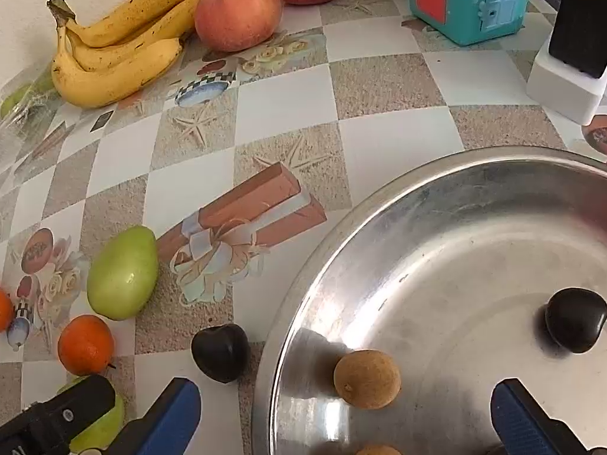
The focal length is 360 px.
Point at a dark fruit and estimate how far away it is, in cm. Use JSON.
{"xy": [221, 349], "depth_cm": 14.5}
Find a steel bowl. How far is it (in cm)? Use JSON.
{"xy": [441, 272], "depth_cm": 15.8}
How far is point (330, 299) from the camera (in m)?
0.14
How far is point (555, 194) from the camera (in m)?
0.14
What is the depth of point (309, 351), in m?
0.14
